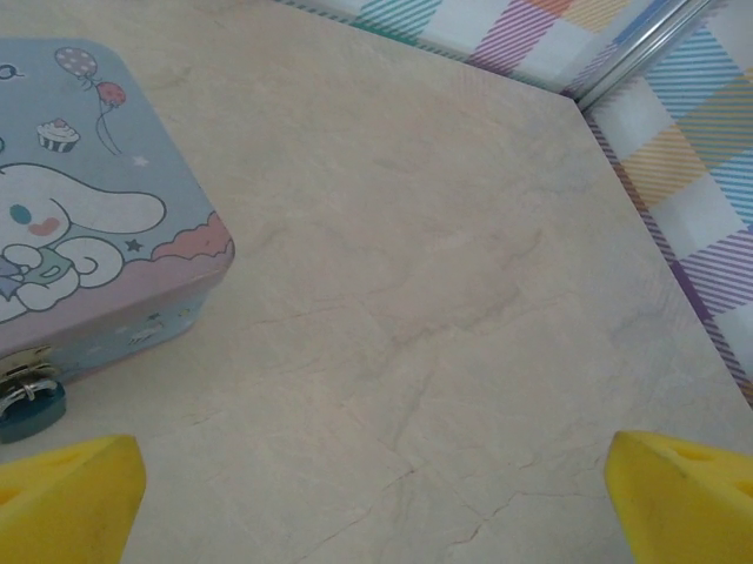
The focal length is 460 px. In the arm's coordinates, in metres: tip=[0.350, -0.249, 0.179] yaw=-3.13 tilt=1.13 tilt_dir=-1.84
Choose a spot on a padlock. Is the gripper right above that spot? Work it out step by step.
Padlock: pixel (30, 409)
Spot straight below the gripper: (193, 534)
Offset right in the image ≈ -0.075 m
Offset up in the image ≈ 0.037 m
Image right, in the arm's axes = (cos(yaw), sin(yaw)) = (cos(-3.13), sin(-3.13)) = (-1.000, -0.012)
Image up, in the arm's axes = (-sin(yaw), cos(yaw)) = (0.012, -1.000)
Move = offset right × image right + offset up × image up = -0.075 × (-1.000, -0.012) + 0.037 × (0.012, -1.000) = (0.075, -0.036) m
New position = tip + move = (0.350, -0.249) + (0.075, -0.036) = (0.425, -0.285) m
Length of the move = √(0.075² + (-0.036)²) = 0.083 m
Lined up (within 0.02 m)? 0.083 ≥ 0.02, so no
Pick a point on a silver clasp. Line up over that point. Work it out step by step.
Silver clasp: pixel (26, 378)
Spot straight below the gripper: (193, 534)
Offset right in the image ≈ -0.077 m
Offset up in the image ≈ 0.042 m
Image right, in the arm's axes = (cos(yaw), sin(yaw)) = (cos(-3.13), sin(-3.13)) = (-1.000, -0.012)
Image up, in the arm's axes = (-sin(yaw), cos(yaw)) = (0.012, -1.000)
Move = offset right × image right + offset up × image up = -0.077 × (-1.000, -0.012) + 0.042 × (0.012, -1.000) = (0.078, -0.041) m
New position = tip + move = (0.350, -0.249) + (0.078, -0.041) = (0.428, -0.290) m
Length of the move = √(0.078² + (-0.041)²) = 0.088 m
Already lined up (within 0.02 m)? 0.088 ≥ 0.02, so no
